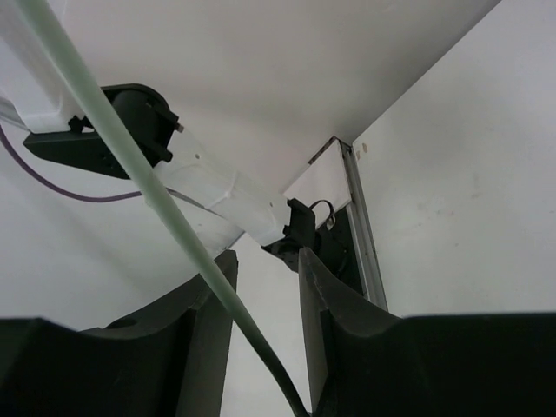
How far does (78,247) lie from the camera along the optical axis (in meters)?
1.086

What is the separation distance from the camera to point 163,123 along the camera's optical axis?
38.5cm

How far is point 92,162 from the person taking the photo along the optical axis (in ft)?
1.185

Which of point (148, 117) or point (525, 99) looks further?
point (525, 99)

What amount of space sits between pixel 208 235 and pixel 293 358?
22.22 inches

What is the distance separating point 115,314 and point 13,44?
127.8cm

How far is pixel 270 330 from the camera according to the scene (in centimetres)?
67.1

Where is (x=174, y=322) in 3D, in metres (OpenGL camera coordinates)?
(-0.022, -0.023, -0.072)

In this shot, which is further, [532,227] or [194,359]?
[532,227]

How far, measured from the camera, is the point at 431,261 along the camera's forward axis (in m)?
0.424

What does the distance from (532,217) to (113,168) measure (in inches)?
17.17

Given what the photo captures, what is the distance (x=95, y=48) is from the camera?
1.987 feet

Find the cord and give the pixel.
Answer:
[130, 148]

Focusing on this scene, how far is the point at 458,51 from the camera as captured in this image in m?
0.537

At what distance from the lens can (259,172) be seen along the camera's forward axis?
2.730ft

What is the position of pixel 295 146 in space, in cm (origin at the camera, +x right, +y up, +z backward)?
(3.7, 14.7, -78.3)

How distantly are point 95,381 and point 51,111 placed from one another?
0.371 metres

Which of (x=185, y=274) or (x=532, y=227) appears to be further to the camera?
(x=185, y=274)
